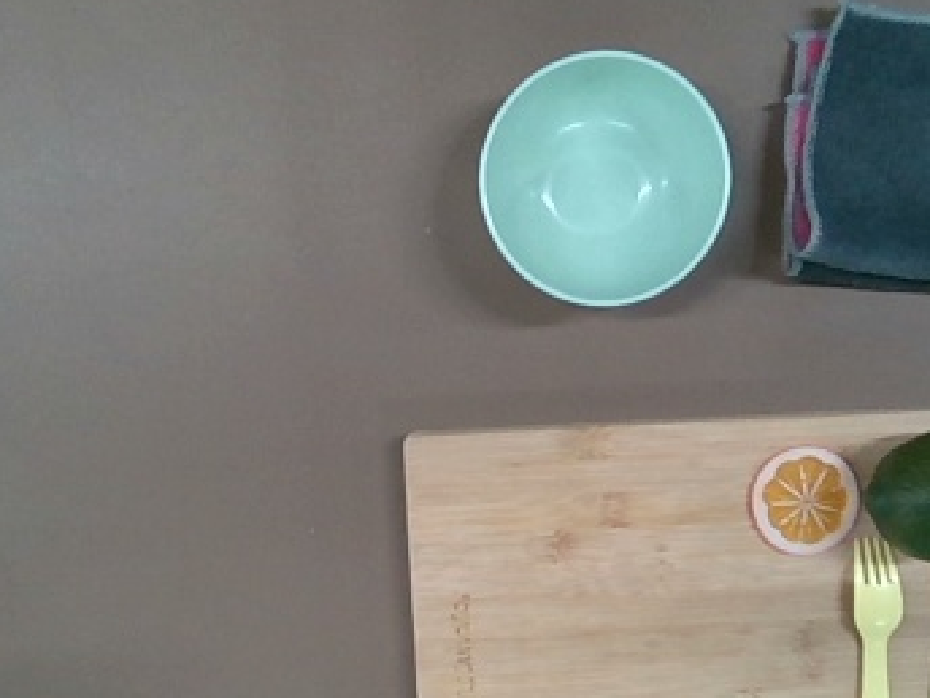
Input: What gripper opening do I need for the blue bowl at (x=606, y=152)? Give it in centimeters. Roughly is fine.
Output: 12 cm
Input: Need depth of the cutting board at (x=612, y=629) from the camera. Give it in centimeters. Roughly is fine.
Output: 57 cm
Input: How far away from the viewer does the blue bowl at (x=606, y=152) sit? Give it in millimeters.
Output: 534 mm
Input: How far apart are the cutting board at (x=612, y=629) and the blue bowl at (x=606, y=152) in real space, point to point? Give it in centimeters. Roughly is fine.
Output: 25 cm
